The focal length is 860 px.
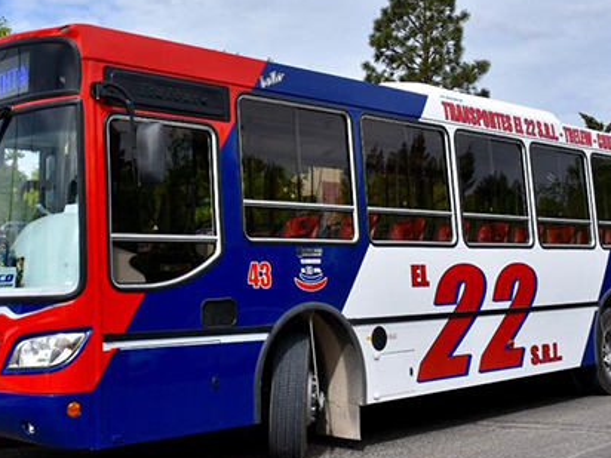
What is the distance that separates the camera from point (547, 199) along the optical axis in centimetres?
987

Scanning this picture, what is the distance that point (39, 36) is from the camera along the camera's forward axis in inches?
233

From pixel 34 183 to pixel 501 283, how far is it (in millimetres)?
5021

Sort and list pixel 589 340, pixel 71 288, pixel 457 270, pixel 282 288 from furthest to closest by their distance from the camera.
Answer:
pixel 589 340, pixel 457 270, pixel 282 288, pixel 71 288

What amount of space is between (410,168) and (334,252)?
1.44 m

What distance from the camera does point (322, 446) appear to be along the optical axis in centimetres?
769

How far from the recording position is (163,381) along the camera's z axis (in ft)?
19.1

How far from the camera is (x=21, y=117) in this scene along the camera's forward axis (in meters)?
5.93

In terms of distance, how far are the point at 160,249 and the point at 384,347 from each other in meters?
2.47

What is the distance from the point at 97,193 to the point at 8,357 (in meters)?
1.23

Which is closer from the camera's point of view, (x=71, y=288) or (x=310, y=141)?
(x=71, y=288)

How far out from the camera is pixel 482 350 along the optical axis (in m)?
8.61

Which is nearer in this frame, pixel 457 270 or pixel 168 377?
pixel 168 377

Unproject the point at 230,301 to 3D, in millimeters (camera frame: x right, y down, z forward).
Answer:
(-550, 532, 6283)

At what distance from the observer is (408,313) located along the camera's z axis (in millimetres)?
7749

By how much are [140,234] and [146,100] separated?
3.17 ft

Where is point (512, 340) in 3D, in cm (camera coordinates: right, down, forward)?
(212, 114, 902)

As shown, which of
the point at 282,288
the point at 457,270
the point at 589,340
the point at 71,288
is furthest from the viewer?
the point at 589,340

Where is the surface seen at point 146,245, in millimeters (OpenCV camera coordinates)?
(-1091, 112, 5828)

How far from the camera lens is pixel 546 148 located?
1008cm

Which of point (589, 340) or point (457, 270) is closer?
point (457, 270)

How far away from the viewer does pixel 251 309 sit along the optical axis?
6424mm

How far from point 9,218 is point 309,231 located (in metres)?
2.39
